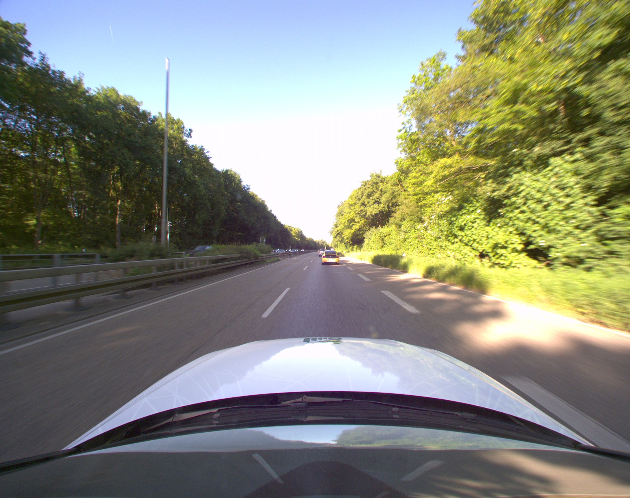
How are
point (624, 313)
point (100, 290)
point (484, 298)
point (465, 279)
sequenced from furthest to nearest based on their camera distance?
point (465, 279)
point (484, 298)
point (100, 290)
point (624, 313)

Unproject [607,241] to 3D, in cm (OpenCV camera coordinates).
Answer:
(937, -20, 767)

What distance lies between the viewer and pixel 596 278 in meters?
5.31

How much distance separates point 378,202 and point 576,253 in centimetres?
4019

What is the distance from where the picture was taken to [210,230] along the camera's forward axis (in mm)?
50075

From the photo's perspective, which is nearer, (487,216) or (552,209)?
(552,209)

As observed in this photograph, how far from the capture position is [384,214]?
47473 millimetres

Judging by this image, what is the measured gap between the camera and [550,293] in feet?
19.4

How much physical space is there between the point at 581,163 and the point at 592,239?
2.69 meters

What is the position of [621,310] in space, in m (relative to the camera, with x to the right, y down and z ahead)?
(5.82, 1.20, 4.55)

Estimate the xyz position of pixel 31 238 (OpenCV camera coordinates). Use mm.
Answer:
(-30603, -935, 25055)

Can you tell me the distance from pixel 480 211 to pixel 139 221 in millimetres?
41143

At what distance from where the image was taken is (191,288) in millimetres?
9261

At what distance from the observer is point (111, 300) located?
6.76m

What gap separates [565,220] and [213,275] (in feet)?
51.2

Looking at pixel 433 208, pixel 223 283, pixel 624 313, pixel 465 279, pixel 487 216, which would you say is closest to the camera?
pixel 624 313

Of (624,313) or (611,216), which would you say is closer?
(624,313)

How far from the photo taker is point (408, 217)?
2392 cm

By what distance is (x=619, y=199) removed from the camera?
732cm

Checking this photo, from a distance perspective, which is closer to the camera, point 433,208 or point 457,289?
point 457,289

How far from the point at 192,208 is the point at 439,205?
134 ft

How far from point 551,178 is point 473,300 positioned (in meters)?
6.29

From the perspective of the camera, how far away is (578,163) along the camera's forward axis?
831 centimetres
